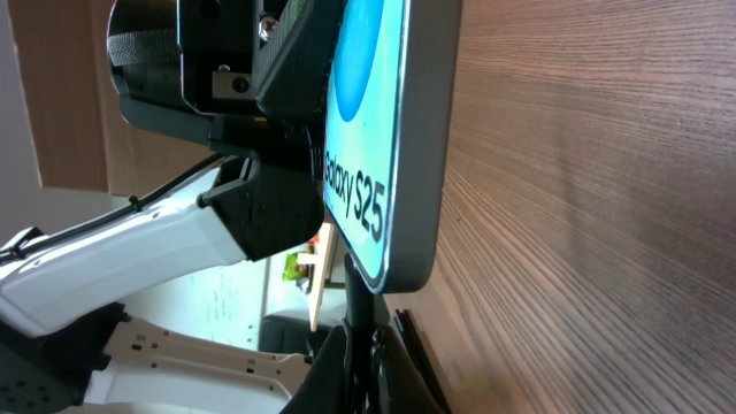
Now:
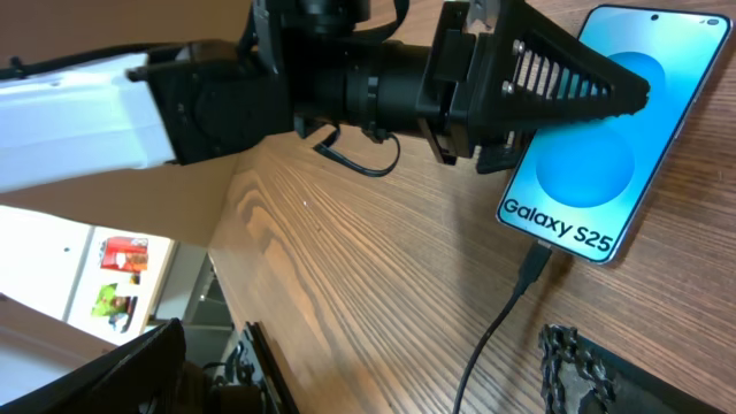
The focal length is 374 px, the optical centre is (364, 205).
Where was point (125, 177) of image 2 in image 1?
hidden
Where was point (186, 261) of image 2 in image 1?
hidden
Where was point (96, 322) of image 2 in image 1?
[287, 285]
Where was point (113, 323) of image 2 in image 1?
[299, 286]
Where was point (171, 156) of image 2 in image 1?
moved
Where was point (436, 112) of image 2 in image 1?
moved
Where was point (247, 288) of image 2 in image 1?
hidden
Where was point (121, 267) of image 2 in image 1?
hidden
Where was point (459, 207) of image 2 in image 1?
[637, 204]
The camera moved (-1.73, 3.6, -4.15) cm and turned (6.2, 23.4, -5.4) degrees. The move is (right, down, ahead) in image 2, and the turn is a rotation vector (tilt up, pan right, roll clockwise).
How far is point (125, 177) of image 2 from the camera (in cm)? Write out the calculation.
In image 1: hidden, so can't triangulate
Depth ≈ 76.2 cm
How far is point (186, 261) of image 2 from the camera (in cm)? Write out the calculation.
In image 1: hidden, so can't triangulate
Depth ≈ 204.8 cm
